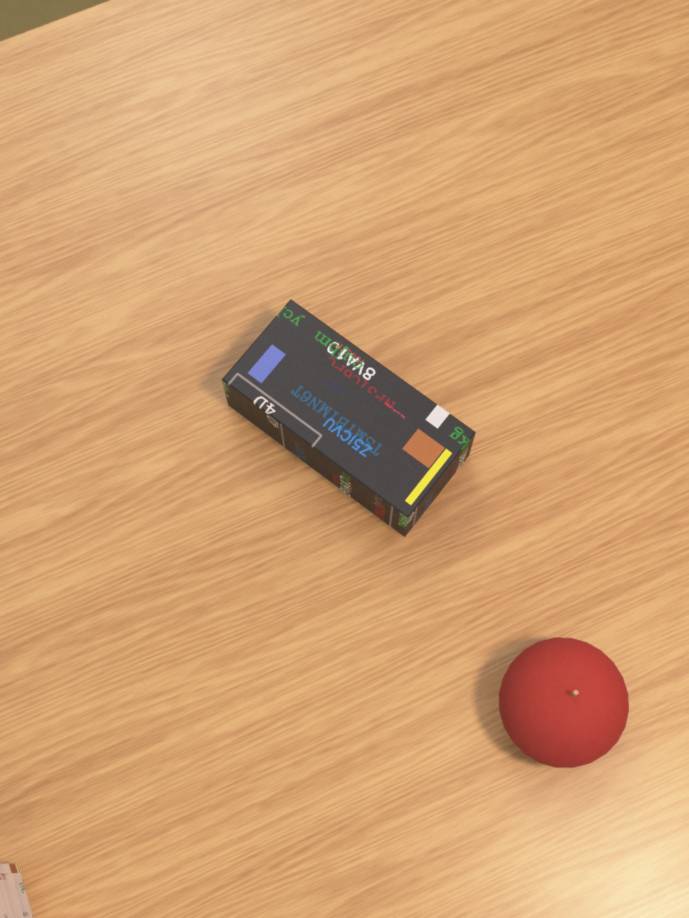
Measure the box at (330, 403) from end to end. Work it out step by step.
Physical size ≈ 14.0 cm
Endpoints: (252, 344), (443, 487)
Apparent size = √((443 - 252)² + (487 - 344)²) = 239 px
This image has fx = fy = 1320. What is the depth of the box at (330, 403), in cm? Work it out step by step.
Distance from the camera = focal length · physical size / apparent size = 1320 · 14.0 / 239 = 77.3 cm
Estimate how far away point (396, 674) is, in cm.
76.6
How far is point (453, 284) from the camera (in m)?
0.84
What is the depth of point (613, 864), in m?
0.73
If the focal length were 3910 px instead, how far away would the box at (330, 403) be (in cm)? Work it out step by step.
Distance from the camera = focal length · physical size / apparent size = 3910 · 14.0 / 239 = 229.0 cm
